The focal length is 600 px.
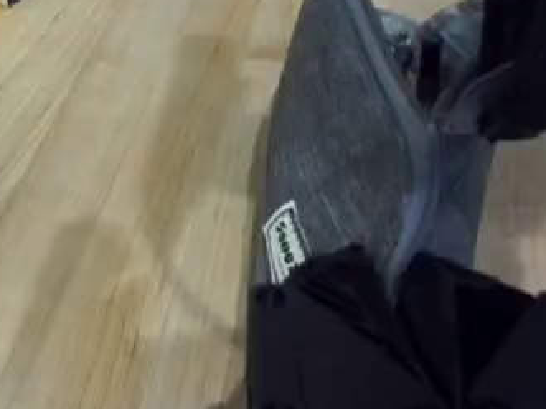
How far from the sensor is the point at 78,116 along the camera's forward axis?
32.8cm

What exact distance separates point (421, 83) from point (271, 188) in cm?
12.9

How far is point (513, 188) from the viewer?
32.8 cm

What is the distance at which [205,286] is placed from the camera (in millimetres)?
270

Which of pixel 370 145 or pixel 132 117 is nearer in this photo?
pixel 370 145

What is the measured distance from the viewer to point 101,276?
0.878 ft

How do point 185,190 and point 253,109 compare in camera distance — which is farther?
point 253,109

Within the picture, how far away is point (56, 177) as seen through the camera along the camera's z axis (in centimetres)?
30.0

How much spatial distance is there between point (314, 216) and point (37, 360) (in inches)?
5.06

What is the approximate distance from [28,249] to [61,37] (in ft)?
0.52

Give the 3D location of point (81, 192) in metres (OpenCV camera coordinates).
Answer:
(-0.096, -0.006, 0.296)

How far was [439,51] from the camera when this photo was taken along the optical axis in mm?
313

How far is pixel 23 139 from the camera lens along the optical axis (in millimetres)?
314

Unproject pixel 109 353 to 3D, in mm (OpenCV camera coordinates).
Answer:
(-68, 62, 245)

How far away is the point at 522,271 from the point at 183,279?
16.1 cm

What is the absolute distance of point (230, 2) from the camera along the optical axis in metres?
0.41

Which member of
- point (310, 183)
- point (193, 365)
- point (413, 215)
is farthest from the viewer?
point (193, 365)

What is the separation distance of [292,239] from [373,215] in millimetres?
33

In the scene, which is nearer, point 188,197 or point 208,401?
point 208,401

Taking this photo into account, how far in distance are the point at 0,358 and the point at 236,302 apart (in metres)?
0.10

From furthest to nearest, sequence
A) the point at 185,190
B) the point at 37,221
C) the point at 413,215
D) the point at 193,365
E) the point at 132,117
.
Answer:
the point at 132,117
the point at 185,190
the point at 37,221
the point at 193,365
the point at 413,215

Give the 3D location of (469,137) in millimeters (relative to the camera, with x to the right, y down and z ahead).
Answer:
(76, -26, 241)

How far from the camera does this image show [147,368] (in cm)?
24.3
